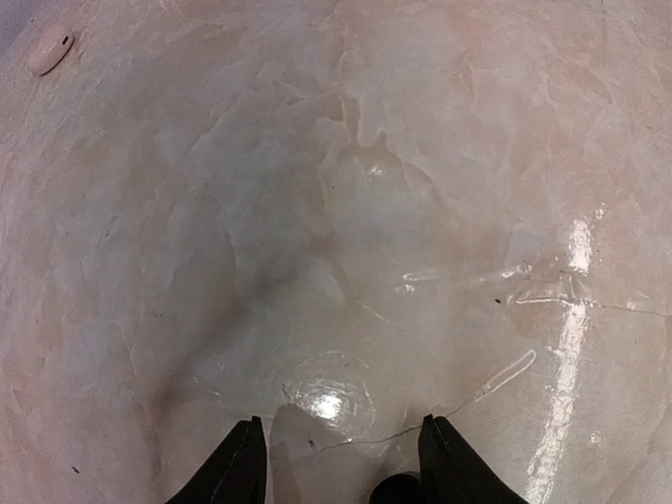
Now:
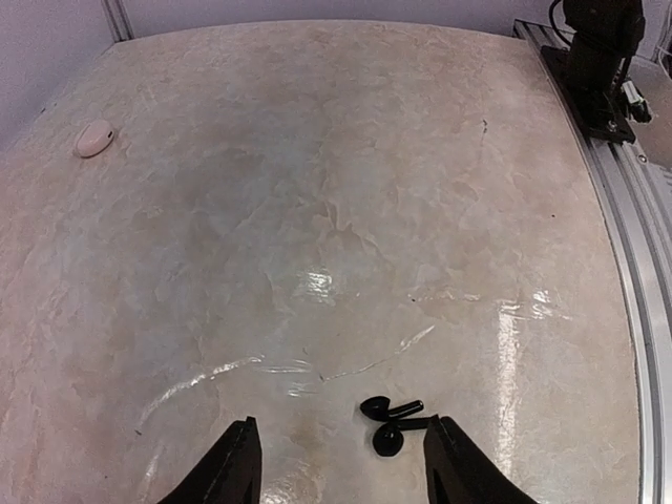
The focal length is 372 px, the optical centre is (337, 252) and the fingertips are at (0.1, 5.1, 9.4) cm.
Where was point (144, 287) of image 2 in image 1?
[72, 255]
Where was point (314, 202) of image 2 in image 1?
[320, 94]
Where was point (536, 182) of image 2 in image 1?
out of view
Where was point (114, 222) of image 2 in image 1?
[54, 157]
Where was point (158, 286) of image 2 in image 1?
[86, 253]
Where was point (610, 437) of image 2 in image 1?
out of view
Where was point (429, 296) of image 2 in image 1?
[529, 293]
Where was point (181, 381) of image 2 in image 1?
[111, 411]
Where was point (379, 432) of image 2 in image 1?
out of view
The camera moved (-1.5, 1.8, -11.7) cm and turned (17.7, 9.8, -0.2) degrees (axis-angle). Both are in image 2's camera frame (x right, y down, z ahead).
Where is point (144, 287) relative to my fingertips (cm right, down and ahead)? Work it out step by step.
In image 1: (72, 255)
Lens distortion: too large to triangulate
Depth ≈ 23.2 cm
Right of the camera ≈ -13.3 cm
Down from the camera ≈ 2.4 cm
Offset = (right, down, depth) − fingertips = (-13.3, 2.4, 23.2) − (0.1, 5.1, 9.4) = (-13.4, -2.7, 13.8) cm
Between the fingers? no
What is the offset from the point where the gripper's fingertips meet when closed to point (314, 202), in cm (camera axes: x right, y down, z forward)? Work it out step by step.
In image 1: (320, 94)
Lens distortion: small
Corrected for the turn = (320, 94) rotated by (-17.7, -9.8, 0.2) degrees = (259, 216)
Parallax in x = 259 − 314 = -55 px
Pixels from centre = 259 − 337 = -78 px
Depth = (focal length × move right − pixels from centre × move ahead) / parallax = (372 × (-1.5) − (-78) × (-11.7)) / (-55) = (-558 − 912.6) / (-55) = -1470.6 / (-55) = 26.7 cm
Right of the camera = (x − centre x) × depth / focal length = (314 − 337) × 26.7 / 372 = -1.7 cm
Down from the camera = (y − centre y) × depth / focal length = (202 − 252) × 26.7 / 372 = -3.6 cm
Offset = (right, down, depth) − fingertips = (-1.7, -3.6, 26.7) − (0.1, 5.1, 9.4) = (-1.8, -8.7, 17.3) cm
Between the fingers? no
